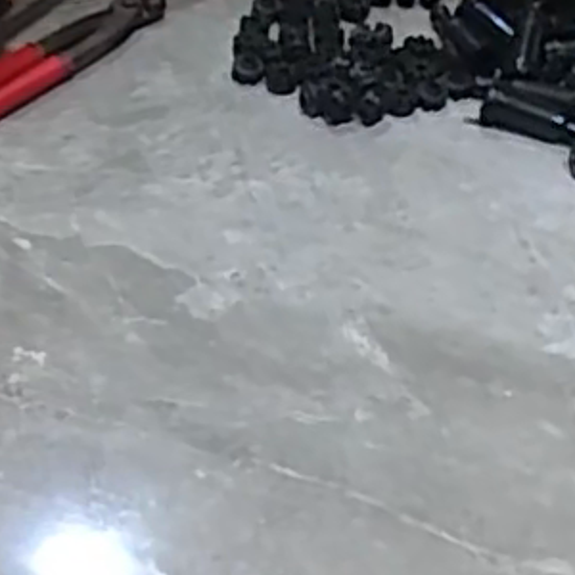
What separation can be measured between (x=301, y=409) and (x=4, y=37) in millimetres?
320

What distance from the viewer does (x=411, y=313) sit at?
526 mm

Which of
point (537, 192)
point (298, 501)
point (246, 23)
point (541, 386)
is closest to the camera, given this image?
point (298, 501)

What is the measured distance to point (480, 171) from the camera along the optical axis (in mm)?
609

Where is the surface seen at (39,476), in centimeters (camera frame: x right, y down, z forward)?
(-10.5, 8.0, 44.7)

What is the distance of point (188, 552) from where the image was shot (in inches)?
16.71

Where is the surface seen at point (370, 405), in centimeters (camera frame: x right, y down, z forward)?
(3.7, 5.3, 48.4)

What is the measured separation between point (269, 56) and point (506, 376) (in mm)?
266

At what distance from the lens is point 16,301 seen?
515mm

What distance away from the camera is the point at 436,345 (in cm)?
51.2

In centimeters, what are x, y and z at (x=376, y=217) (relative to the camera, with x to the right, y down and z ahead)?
(4.6, -3.6, 57.4)

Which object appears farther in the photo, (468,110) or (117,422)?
(468,110)

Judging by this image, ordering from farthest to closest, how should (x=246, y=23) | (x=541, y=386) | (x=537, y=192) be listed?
1. (x=246, y=23)
2. (x=537, y=192)
3. (x=541, y=386)

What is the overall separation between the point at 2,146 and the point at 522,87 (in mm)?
298

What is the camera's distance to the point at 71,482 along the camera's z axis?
17.51 inches

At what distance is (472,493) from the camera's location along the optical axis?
0.454m

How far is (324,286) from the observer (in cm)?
53.8

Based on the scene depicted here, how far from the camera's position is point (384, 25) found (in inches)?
27.17

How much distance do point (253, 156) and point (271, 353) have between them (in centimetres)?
14.6

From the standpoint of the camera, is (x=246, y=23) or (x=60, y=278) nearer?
(x=60, y=278)

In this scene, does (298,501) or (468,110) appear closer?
(298,501)

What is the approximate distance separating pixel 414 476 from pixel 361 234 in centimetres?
15.1

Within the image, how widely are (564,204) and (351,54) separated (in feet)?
0.530
